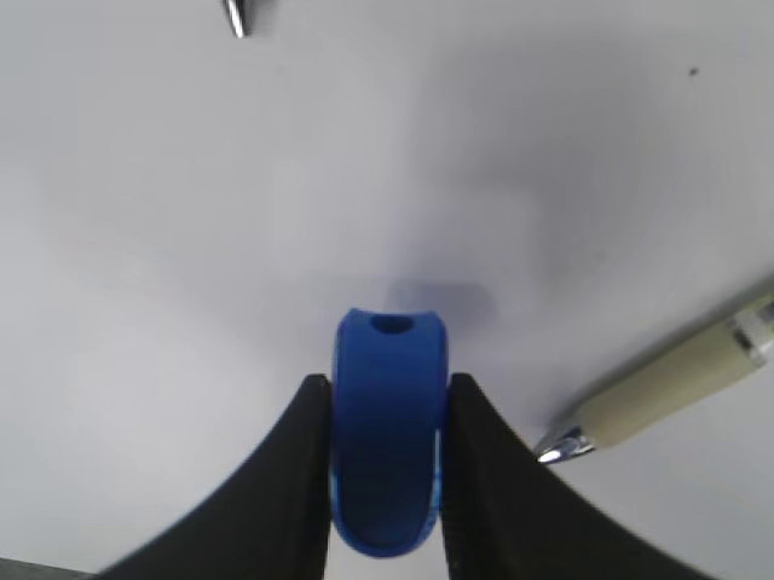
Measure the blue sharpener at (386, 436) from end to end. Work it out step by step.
True size ≈ 4.1 cm
Edge pixels: (381, 556), (393, 315)
Size in pixels = √((393 - 381)² + (556 - 315)²) = 241 px
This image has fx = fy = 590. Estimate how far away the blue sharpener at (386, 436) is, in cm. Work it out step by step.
Depth = focal length · true size / size in pixels = 590 · 4.1 / 241 = 10.0 cm
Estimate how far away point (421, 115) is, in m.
0.118
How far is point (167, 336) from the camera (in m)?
0.153
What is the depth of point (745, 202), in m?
0.119
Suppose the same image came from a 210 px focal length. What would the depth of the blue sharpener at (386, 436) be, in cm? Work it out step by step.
Depth = focal length · true size / size in pixels = 210 · 4.1 / 241 = 3.6 cm
